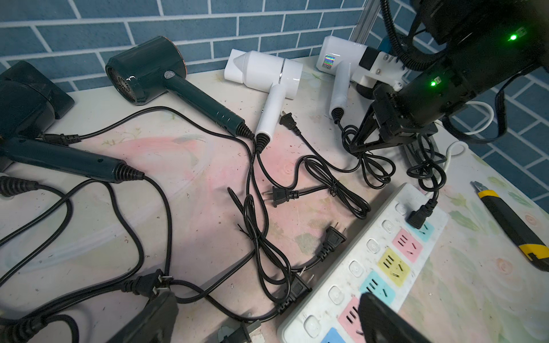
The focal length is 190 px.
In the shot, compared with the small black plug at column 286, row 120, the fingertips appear lower.
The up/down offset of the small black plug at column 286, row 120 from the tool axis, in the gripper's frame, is 2.2 cm up.
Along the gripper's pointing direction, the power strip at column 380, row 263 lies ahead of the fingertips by 10.9 cm.
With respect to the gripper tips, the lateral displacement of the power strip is 14.0 cm to the right.
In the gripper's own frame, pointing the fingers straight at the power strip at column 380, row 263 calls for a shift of 14.0 cm to the right and 10.3 cm down.
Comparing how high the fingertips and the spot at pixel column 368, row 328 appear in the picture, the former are higher.
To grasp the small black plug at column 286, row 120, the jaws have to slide right.
